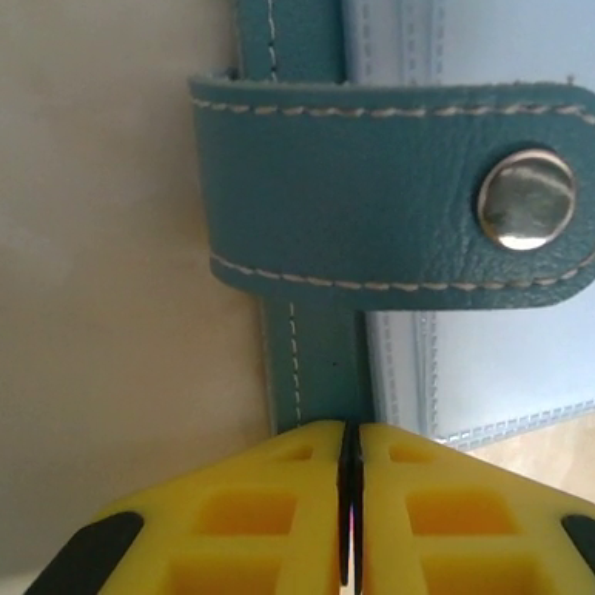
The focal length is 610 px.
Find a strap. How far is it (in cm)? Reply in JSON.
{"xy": [342, 187], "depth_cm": 5.9}
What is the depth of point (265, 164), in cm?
6.1
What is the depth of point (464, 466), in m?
0.074
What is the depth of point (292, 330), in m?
0.080
